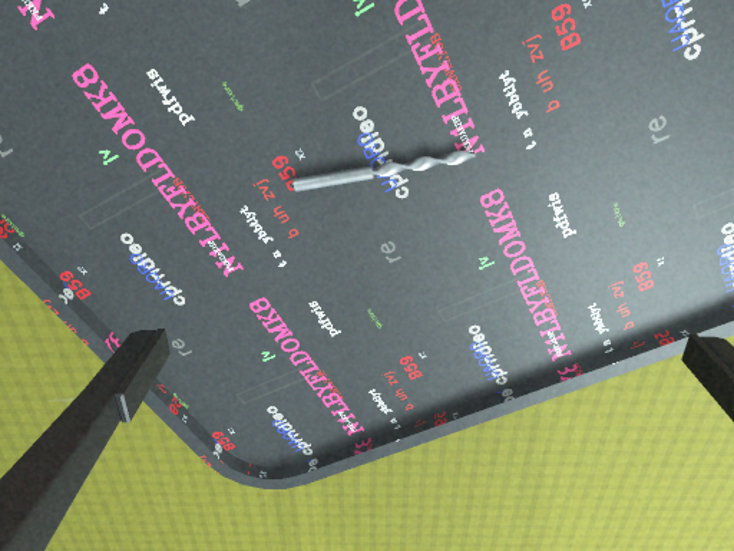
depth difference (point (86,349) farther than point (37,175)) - 4.3 centimeters
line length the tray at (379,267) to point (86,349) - 13.1 centimeters
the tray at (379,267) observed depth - 20.1 centimeters
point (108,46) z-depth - 16.2 centimeters
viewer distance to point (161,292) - 20.8 centimeters
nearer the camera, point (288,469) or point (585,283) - point (585,283)
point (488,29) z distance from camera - 15.9 centimeters
